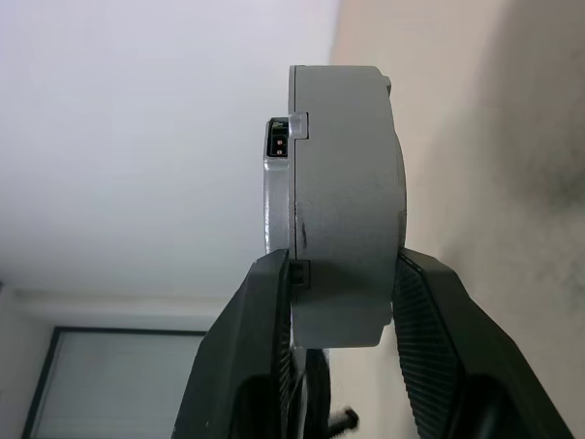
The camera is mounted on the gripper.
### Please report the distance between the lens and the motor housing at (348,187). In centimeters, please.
9.2

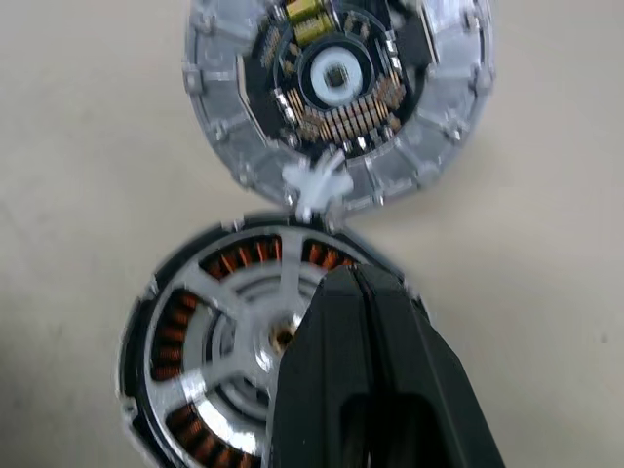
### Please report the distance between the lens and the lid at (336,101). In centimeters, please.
12.9

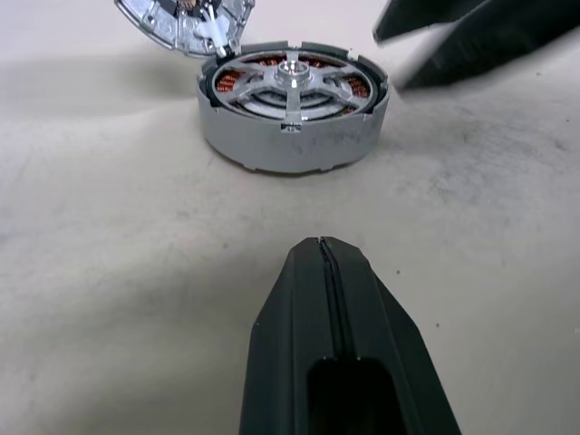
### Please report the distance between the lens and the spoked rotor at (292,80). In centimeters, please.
18.0

